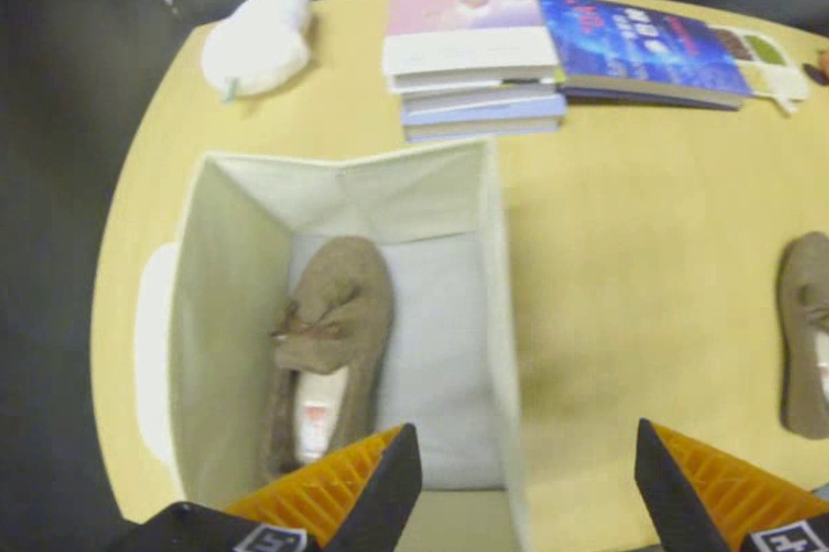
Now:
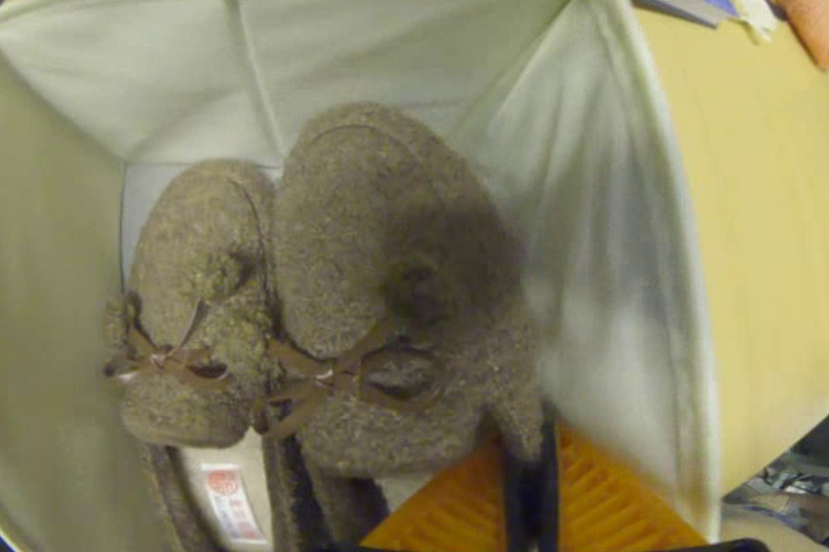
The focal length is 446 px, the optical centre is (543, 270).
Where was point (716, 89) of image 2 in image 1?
[731, 168]
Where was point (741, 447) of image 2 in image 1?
hidden
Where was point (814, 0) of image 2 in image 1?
out of view
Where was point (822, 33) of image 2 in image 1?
out of view
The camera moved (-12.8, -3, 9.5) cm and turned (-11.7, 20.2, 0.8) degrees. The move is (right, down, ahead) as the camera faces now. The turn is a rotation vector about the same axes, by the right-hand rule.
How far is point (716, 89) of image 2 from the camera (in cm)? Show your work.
Same point in image 1: (731, 168)
Lens distortion: too large to triangulate
Depth ≈ 38.8 cm
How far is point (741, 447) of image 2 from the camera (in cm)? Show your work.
Same point in image 1: hidden, so can't triangulate
Depth ≈ 33.6 cm
